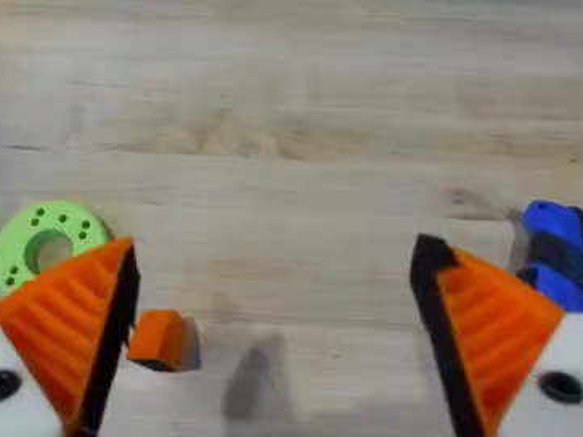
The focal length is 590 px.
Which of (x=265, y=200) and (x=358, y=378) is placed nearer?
(x=358, y=378)

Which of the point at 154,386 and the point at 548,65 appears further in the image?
the point at 548,65

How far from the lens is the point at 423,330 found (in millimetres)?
443

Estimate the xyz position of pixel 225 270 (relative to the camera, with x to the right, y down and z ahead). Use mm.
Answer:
(-52, 41, 456)

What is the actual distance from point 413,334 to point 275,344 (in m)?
0.103

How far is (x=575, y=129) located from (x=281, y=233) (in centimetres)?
26.1

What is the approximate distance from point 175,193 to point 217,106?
86mm

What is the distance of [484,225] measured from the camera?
18.56 inches

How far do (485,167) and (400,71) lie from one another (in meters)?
0.111

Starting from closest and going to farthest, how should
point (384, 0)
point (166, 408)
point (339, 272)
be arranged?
point (166, 408) → point (339, 272) → point (384, 0)

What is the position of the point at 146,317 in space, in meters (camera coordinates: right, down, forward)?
(-0.097, 0.066, 0.388)

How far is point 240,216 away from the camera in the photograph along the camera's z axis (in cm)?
47.1

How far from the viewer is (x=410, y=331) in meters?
0.442

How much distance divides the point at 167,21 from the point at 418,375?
0.372 meters

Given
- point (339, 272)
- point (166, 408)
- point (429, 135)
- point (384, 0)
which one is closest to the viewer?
point (166, 408)

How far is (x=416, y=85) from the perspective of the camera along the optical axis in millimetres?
513

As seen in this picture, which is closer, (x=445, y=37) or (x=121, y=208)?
(x=121, y=208)

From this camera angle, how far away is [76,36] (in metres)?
0.526

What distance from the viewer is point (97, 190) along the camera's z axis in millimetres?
476

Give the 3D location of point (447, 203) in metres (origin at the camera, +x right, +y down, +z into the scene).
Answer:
(0.124, -0.012, 0.477)

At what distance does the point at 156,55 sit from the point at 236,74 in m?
0.075

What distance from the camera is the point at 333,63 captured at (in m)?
0.519

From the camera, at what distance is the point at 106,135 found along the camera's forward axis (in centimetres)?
49.3
